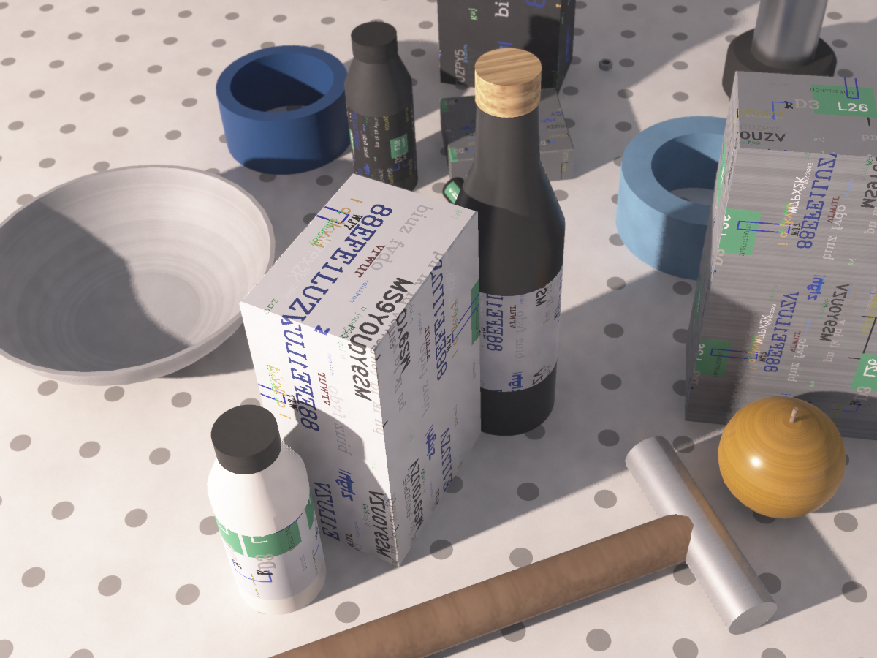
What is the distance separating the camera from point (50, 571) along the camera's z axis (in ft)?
1.97

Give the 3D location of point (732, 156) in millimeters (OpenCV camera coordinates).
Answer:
(139, -82, 532)

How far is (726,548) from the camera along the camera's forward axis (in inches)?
22.26

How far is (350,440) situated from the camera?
53.0cm

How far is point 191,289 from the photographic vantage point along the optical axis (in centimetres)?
74.1

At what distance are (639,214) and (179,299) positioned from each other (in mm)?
305

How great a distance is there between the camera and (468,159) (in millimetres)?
788

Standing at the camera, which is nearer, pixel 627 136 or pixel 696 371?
pixel 696 371

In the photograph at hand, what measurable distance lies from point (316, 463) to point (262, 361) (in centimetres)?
7.0

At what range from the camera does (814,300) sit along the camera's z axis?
57.1cm

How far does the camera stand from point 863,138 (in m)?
0.51

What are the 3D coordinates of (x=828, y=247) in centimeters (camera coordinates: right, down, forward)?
(18.9, -4.0, 54.5)

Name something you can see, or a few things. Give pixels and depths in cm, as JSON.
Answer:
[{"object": "hammer", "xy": [579, 575], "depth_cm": 56.1}]

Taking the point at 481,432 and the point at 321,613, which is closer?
the point at 321,613

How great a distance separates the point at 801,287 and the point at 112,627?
39.1cm

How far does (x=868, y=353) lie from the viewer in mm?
592

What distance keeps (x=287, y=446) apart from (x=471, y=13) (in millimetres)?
441

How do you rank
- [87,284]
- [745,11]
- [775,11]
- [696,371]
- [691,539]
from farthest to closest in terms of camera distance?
[745,11], [775,11], [87,284], [696,371], [691,539]
